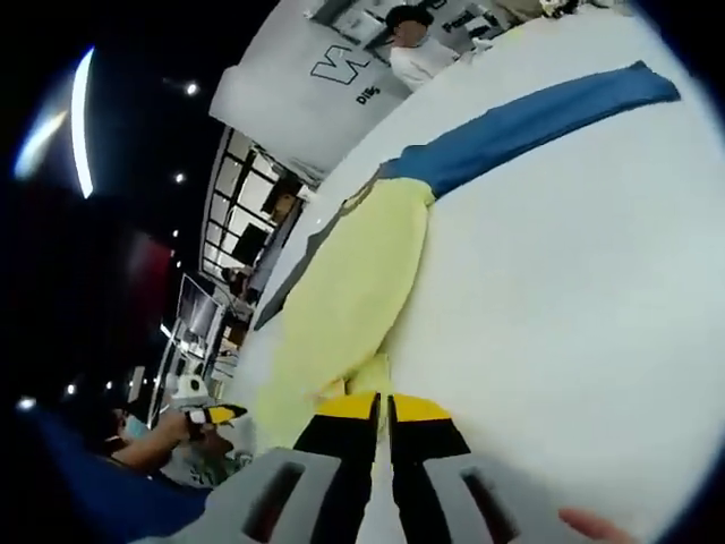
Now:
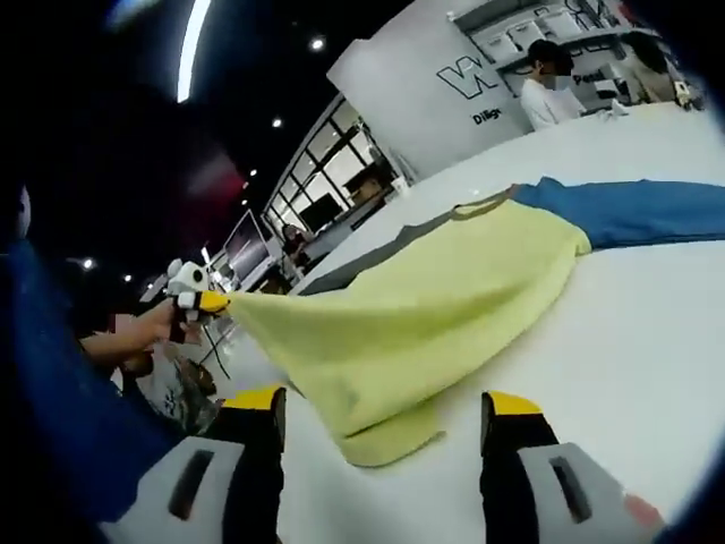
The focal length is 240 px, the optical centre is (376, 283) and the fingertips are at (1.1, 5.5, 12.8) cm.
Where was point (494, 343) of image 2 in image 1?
[389, 318]
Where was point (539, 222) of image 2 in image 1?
[401, 190]
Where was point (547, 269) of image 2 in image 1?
[411, 231]
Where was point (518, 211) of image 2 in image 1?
[385, 187]
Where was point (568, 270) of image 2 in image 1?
[424, 224]
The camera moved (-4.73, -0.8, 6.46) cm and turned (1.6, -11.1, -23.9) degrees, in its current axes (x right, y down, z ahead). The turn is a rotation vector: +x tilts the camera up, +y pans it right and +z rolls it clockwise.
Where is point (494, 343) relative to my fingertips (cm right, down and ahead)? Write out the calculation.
Same point in image 1: (389, 318)
Lens distortion: too large to triangulate
Estimated depth ≈ 14.1 cm
Right of the camera ≈ 7.8 cm
Down from the camera ≈ 4.0 cm
From the fingertips = (right, down, depth) - fingertips = (7.8, 4.0, 14.1) - (1.1, 5.5, 12.8) = (6.7, -1.5, 1.3) cm
If I closed now, would that point be between the fingertips? no
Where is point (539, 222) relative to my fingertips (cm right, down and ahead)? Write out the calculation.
Same point in image 1: (401, 190)
Lens distortion: too large to triangulate
Estimated depth ≈ 21.2 cm
Right of the camera ≈ 17.8 cm
Down from the camera ≈ -6.7 cm
From the fingertips = (right, down, depth) - fingertips = (17.8, -6.7, 21.2) - (1.1, 5.5, 12.8) = (16.7, -12.2, 8.4) cm
If I closed now, would that point be between the fingertips? no
